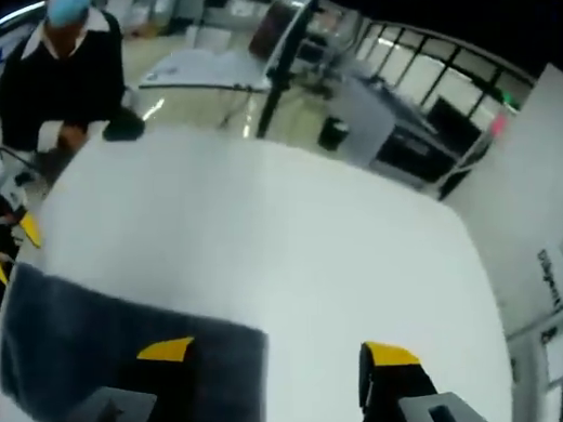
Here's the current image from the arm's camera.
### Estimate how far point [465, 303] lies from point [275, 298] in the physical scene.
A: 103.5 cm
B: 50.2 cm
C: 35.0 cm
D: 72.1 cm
B

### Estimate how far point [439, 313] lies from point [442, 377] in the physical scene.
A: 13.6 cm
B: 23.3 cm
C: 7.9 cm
A

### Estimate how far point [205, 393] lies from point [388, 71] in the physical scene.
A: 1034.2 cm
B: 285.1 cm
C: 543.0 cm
C

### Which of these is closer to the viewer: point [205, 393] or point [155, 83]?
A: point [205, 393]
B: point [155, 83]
A

